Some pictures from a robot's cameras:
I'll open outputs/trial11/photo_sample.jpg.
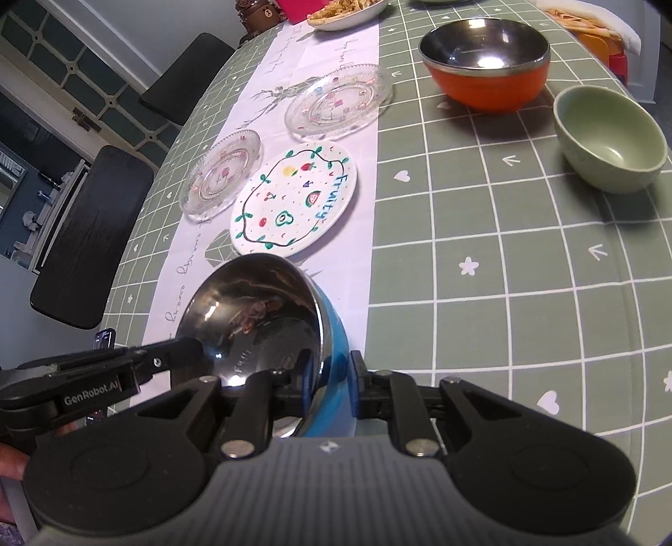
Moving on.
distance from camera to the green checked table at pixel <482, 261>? roughly 8.0 inches
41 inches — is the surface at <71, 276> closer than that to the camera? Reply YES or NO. YES
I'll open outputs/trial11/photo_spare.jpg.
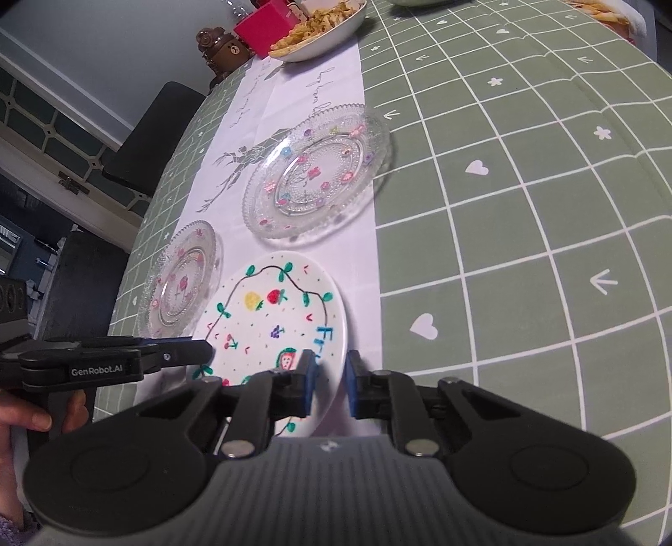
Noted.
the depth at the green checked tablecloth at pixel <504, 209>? roughly 6.2 inches
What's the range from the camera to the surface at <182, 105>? roughly 29.0 inches
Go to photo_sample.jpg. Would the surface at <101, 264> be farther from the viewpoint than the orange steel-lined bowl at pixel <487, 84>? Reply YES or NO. YES
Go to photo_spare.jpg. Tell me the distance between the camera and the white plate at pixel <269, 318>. roughly 8.6 inches
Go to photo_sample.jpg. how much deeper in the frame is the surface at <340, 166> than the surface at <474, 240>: roughly 3.3 inches
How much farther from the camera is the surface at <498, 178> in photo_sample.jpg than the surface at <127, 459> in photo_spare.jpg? 6.9 inches
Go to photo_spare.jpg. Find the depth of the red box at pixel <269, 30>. roughly 21.9 inches
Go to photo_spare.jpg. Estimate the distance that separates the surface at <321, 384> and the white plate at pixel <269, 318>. roughly 2.9 inches
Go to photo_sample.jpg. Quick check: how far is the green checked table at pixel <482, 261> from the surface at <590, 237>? roughly 3.5 inches
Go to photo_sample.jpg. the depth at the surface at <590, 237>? roughly 6.6 inches
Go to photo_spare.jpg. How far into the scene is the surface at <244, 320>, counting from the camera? roughly 9.2 inches
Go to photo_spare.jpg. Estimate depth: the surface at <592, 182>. roughly 5.1 inches
